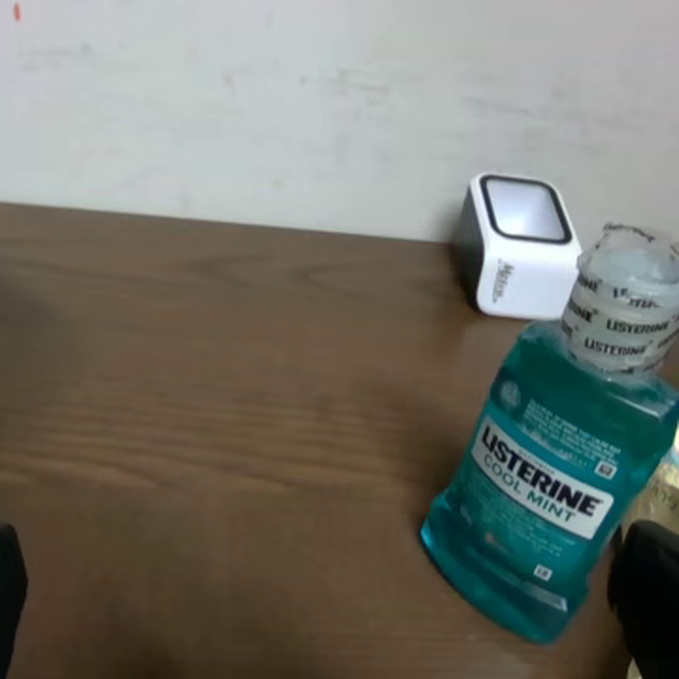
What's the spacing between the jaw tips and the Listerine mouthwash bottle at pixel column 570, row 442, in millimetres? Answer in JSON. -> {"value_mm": 158}
